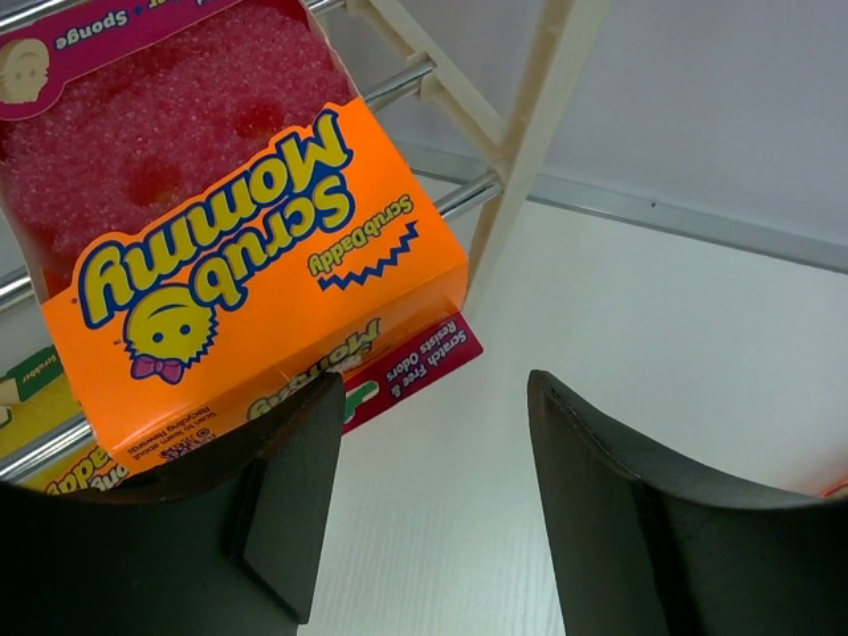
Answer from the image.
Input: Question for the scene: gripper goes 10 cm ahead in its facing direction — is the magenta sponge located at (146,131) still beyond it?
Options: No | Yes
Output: No
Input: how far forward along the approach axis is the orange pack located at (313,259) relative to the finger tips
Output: 1.2 cm
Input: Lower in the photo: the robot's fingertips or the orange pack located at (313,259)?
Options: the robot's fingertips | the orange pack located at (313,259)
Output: the robot's fingertips
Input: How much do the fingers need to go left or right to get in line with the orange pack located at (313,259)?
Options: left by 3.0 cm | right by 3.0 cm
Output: left by 3.0 cm
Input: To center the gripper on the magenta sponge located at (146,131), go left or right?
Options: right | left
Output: left
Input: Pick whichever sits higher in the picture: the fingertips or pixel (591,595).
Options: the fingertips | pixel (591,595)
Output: the fingertips
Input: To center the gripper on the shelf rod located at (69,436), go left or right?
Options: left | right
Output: left
